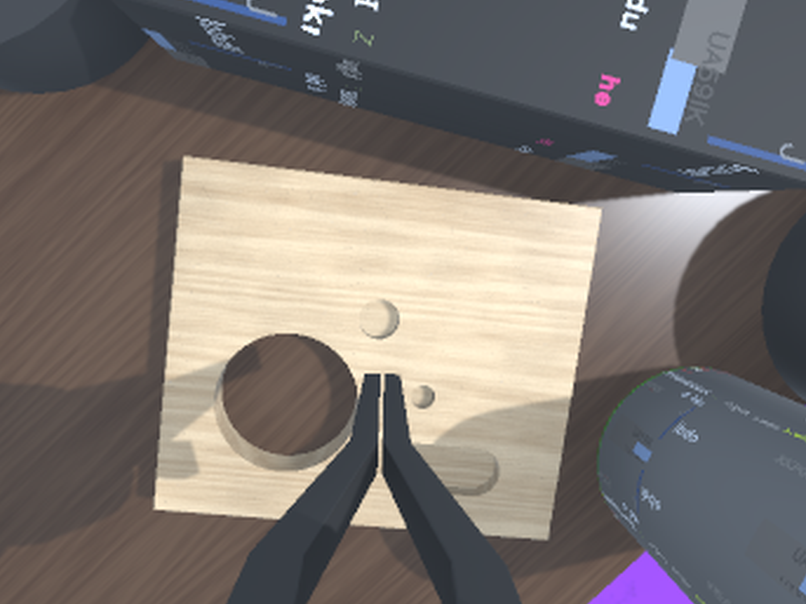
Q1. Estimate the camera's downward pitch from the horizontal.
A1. ~77 deg

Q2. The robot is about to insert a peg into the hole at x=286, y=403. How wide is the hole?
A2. ~51 millimeters

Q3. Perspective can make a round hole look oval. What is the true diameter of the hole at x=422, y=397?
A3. ~9 millimeters

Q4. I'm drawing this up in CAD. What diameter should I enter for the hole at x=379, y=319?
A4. ~15 millimeters

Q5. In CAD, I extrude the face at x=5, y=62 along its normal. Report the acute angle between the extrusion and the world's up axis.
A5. ~90 deg

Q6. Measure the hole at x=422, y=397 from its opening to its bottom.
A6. ~4 millimeters

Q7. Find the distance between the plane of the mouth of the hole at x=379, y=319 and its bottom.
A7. ~4 millimeters

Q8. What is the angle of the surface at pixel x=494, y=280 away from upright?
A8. ~90 deg

